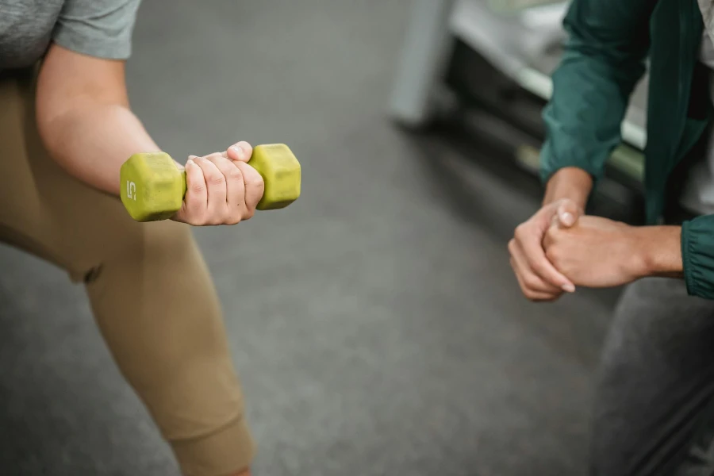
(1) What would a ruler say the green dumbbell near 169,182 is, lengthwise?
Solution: 19.0 cm.
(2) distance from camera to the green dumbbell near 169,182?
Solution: 116.0 cm.
